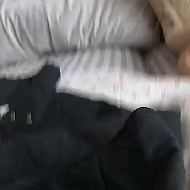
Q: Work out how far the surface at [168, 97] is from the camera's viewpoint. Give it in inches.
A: 15.0
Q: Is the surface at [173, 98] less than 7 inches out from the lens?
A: nope
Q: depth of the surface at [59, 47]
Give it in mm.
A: 719
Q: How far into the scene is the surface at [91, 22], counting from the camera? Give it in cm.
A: 68.3
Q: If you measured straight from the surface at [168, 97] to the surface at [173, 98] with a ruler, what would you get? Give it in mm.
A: 9
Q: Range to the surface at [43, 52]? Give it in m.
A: 0.728
